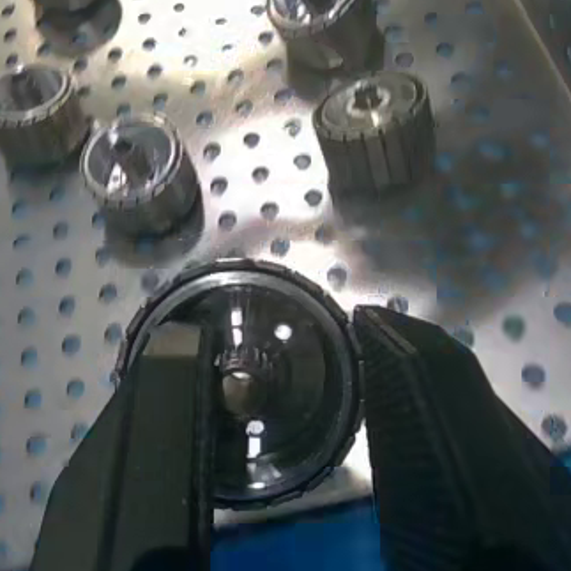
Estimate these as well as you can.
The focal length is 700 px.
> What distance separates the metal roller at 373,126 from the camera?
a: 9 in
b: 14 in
a: 9 in
